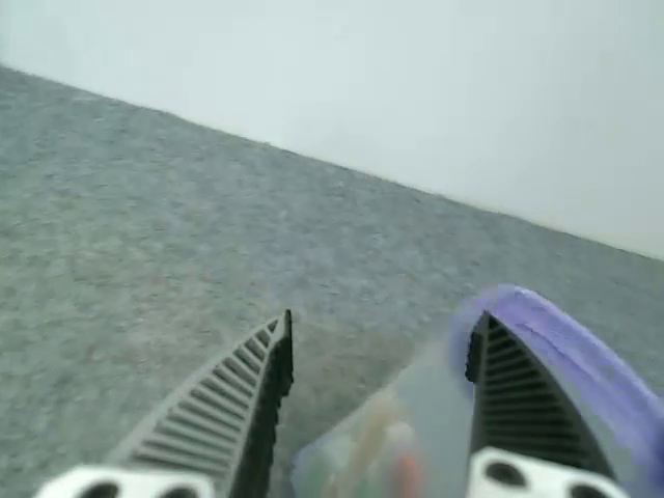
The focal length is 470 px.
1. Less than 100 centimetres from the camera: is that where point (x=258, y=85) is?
Yes
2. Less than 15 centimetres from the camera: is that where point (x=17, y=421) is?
No
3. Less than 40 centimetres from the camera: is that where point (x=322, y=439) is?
Yes
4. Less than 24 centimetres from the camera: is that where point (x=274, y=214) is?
No
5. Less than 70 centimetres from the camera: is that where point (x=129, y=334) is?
Yes
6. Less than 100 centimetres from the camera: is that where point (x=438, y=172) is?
Yes
